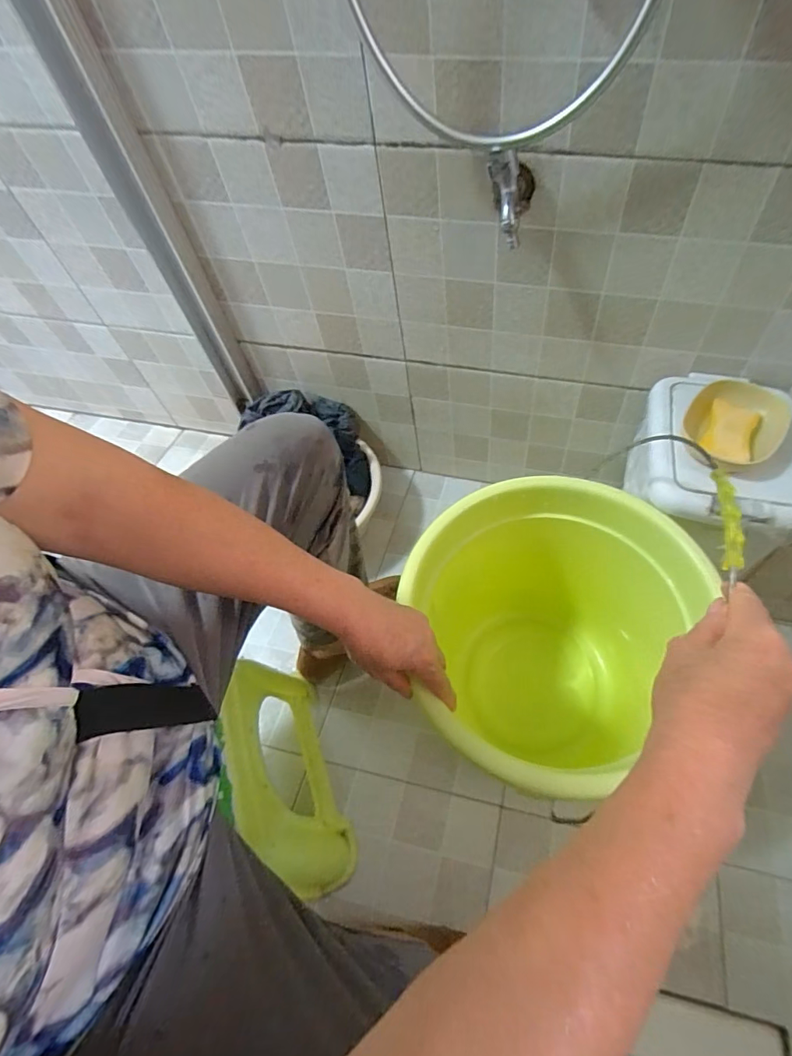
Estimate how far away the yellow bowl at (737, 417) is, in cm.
59.1
